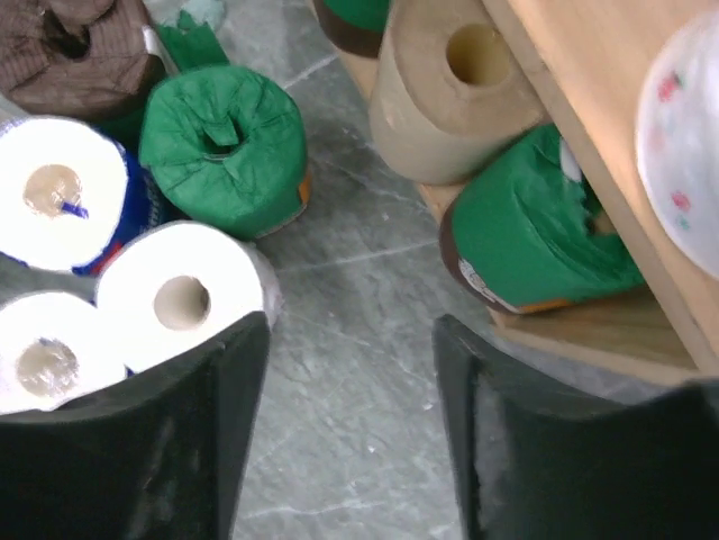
Operator: To crop this photo so the white roll at (61, 354) is cut out but the green roll at (223, 145) stays in, which side should be trimmed: right or left?
Robot: Left.
Operator: If a horizontal line sweeps down the photo from its top edge, which would it touch first, the green roll at (223, 145) or the white roll at (61, 354)?
Robot: The green roll.
Operator: Suppose the white roll at (61, 354) is slid to the left in the camera's view while the gripper stays still. Relative to the gripper, is the white roll at (61, 354) moving away from it or toward it?
Robot: Away from it.
Operator: Measured horizontally, which side edge of the photo is a longer distance from the green roll at (223, 145): left or right?
Robot: Right.
